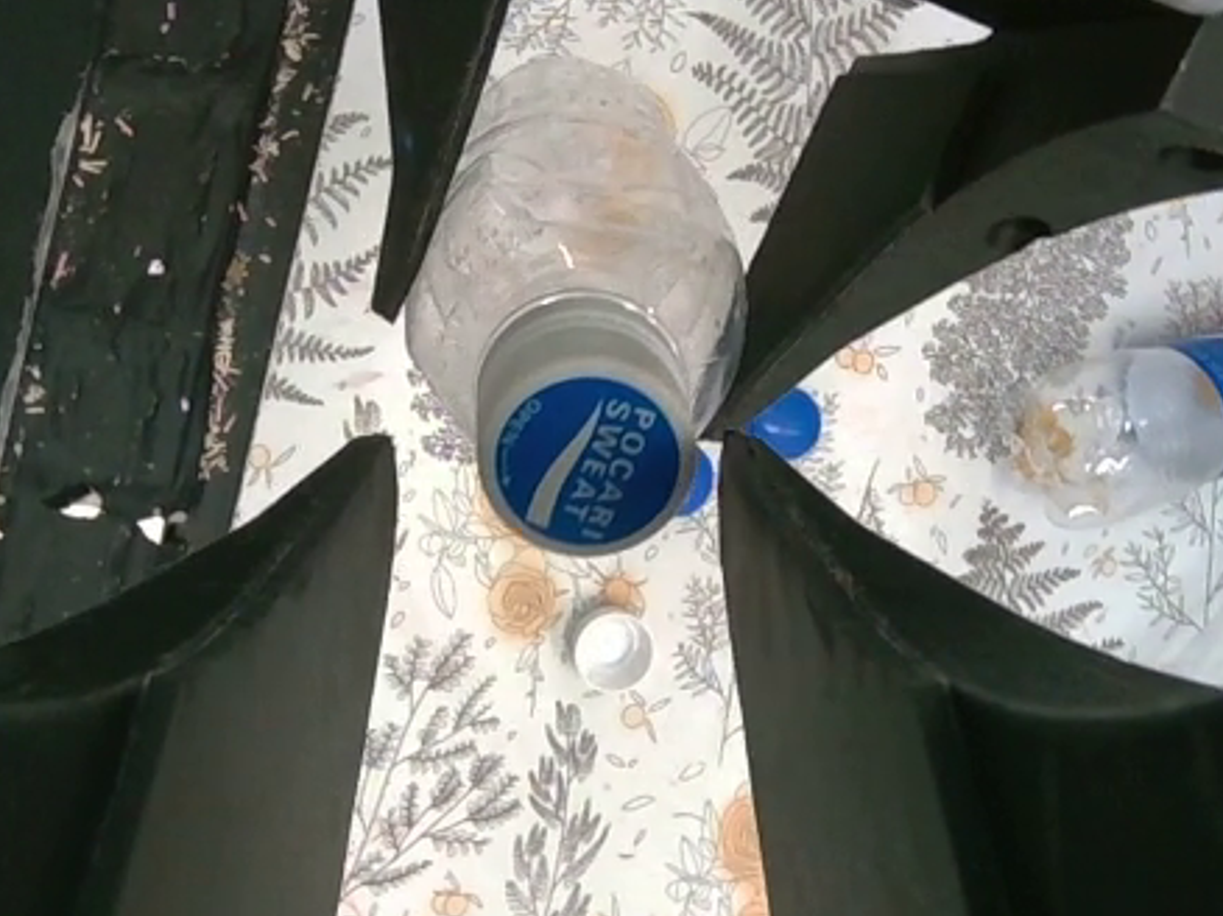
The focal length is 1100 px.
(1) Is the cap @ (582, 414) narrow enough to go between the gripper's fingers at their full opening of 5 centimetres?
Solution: yes
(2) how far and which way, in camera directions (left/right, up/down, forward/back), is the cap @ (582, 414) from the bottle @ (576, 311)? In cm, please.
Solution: right by 0.1 centimetres, down by 1.4 centimetres and back by 1.8 centimetres
